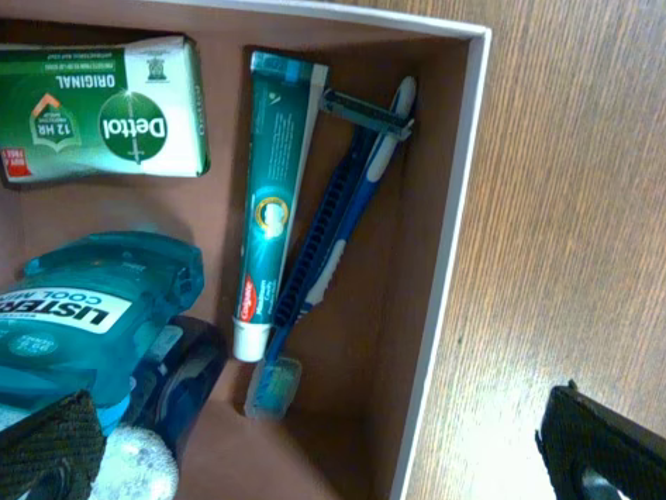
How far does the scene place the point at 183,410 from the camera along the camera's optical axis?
0.615 feet

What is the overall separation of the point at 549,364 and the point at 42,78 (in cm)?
28.5

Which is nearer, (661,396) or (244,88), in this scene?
(244,88)

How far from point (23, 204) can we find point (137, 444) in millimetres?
143

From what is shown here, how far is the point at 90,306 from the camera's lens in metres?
0.15

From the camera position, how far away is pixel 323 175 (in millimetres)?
223

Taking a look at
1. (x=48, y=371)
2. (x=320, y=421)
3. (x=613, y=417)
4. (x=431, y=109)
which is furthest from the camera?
(x=320, y=421)

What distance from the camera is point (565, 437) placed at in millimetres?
87

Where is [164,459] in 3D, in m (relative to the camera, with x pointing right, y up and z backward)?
(-0.060, -0.074, -0.159)

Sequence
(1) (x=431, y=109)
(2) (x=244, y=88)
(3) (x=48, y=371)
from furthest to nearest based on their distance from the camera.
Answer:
1. (2) (x=244, y=88)
2. (1) (x=431, y=109)
3. (3) (x=48, y=371)

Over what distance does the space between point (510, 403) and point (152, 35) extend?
0.27 meters

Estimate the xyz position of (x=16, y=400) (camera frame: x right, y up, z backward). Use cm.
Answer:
(-7.8, -3.7, -11.0)

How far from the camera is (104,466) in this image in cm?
14.8

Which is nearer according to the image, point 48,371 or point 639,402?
point 48,371

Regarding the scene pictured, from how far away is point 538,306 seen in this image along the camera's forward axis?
0.25 m

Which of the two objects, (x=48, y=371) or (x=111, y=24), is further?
(x=111, y=24)

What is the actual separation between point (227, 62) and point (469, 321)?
18.0 cm

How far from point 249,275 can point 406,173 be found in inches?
3.51

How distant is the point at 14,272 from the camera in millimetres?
225

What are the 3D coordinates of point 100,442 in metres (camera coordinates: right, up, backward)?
(-0.050, -0.041, -0.096)

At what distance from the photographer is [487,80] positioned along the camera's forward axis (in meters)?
0.21

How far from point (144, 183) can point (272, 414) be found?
13.9cm

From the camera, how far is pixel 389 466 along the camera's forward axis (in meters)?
0.18
